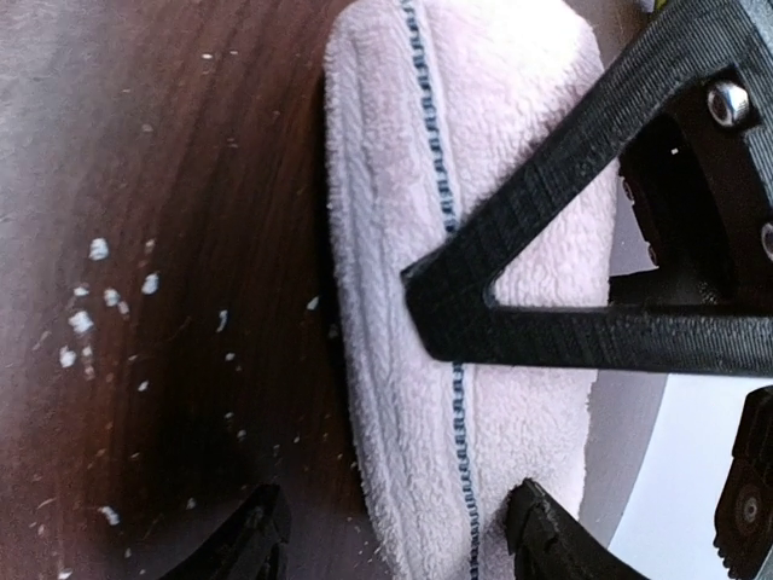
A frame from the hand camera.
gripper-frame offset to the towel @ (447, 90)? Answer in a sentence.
Measured from the fingertips in the gripper frame, the towel @ (447, 90) lies 0.8 cm to the right, 9.2 cm up and 0.9 cm forward.
